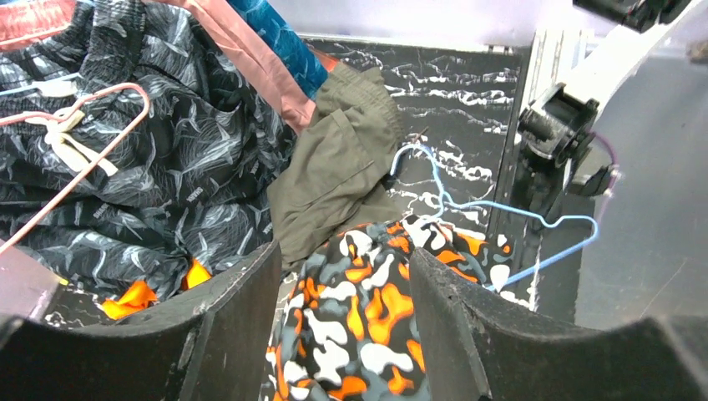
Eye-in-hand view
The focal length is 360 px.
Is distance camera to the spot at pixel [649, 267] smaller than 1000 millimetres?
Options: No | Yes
Yes
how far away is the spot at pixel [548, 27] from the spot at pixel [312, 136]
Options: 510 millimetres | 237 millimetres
510 millimetres
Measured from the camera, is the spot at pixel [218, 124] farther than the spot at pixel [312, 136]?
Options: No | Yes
No
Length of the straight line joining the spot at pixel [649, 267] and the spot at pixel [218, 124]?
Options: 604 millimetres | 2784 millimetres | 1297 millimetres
604 millimetres
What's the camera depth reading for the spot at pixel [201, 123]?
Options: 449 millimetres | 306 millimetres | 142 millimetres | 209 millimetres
449 millimetres
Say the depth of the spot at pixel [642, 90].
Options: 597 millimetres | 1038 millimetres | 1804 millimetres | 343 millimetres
597 millimetres
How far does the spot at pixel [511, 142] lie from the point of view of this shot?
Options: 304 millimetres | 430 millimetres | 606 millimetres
606 millimetres
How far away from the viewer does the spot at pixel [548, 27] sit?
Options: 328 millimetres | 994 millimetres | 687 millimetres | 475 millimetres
687 millimetres
